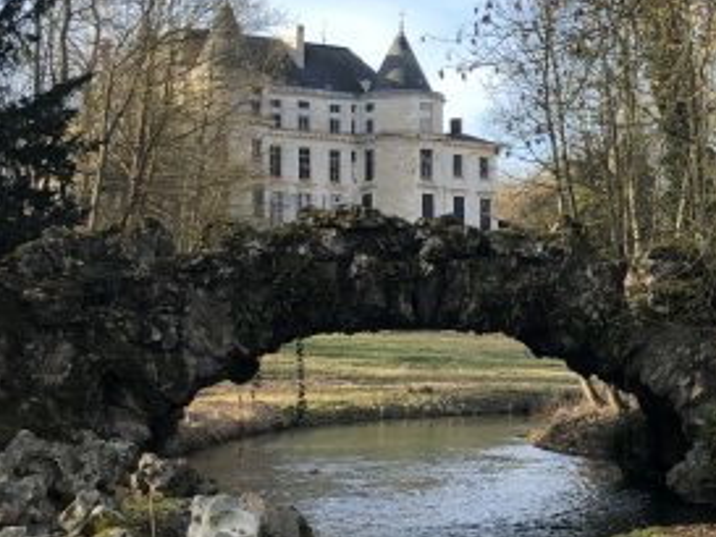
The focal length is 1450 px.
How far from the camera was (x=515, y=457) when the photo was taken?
26673 mm

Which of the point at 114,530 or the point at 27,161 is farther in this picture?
the point at 27,161

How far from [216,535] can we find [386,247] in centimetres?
978

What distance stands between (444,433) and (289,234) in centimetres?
1197

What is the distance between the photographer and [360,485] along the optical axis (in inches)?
869

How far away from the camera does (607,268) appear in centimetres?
2078

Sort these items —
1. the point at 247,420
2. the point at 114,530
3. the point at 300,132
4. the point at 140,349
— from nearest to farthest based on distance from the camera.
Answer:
the point at 114,530 < the point at 140,349 < the point at 247,420 < the point at 300,132

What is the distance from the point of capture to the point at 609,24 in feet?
34.2

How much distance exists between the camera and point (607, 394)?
28838 millimetres

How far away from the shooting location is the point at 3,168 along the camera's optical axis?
2178 cm

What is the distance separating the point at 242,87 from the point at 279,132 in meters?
34.7

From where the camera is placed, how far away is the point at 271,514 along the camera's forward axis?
14.5m

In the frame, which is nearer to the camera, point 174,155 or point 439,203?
point 174,155

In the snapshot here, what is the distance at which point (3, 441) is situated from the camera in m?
16.8

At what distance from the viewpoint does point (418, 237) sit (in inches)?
797

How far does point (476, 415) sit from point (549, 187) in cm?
665

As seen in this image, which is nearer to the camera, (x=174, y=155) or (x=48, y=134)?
(x=48, y=134)

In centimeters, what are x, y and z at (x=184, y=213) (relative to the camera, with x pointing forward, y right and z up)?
(3747, -442, 142)

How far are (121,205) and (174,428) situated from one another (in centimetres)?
1522

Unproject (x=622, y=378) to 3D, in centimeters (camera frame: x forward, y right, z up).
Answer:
(2120, 389, -162)

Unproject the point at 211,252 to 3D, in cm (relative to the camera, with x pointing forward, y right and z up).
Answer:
(1952, -195, 22)

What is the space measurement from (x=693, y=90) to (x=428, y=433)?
46.6 feet

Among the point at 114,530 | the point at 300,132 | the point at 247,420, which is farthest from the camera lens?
the point at 300,132
